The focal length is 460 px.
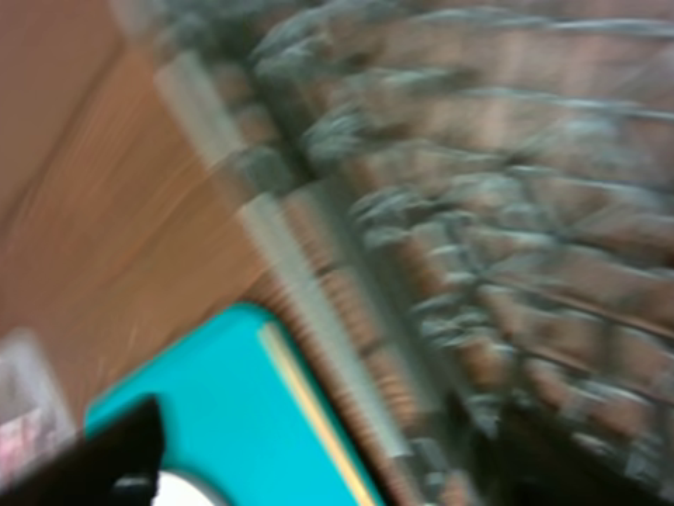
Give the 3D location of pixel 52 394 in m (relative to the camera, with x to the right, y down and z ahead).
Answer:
(-0.418, 0.208, 0.658)

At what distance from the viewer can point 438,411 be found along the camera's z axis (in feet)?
0.95

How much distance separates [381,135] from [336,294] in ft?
0.40

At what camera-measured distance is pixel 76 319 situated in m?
0.59

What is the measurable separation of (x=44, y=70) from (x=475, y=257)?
412 mm

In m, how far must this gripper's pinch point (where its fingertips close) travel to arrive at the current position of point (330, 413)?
0.32

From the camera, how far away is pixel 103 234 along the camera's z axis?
1.705 feet

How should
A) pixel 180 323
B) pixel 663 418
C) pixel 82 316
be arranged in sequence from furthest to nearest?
pixel 82 316, pixel 180 323, pixel 663 418

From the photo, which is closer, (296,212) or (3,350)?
(296,212)

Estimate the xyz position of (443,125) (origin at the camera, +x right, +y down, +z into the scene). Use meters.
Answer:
(0.068, -0.081, 0.293)

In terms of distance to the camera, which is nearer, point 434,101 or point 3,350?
point 434,101

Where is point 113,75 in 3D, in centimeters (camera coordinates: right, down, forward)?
(-22.5, -17.8, 44.9)

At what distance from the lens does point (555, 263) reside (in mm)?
274

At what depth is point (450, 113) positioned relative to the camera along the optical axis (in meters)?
0.29

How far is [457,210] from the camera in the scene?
11.75 inches

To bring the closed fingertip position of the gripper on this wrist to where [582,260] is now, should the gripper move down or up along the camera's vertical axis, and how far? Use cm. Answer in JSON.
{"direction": "up", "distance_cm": 3.0}

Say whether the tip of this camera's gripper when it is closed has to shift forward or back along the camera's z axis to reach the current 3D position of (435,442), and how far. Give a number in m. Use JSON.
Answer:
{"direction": "forward", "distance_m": 0.181}

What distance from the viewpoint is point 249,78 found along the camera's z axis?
0.32 meters

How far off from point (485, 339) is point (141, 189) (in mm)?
362

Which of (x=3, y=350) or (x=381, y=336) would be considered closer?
(x=381, y=336)

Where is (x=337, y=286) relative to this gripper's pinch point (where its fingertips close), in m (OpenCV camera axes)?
(0.002, -0.015, 0.171)

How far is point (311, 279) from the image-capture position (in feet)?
0.85

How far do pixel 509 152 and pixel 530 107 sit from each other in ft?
0.09

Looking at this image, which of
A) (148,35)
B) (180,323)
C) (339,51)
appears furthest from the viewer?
(180,323)

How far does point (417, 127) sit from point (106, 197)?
1.212ft

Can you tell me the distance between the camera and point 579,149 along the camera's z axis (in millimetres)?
255
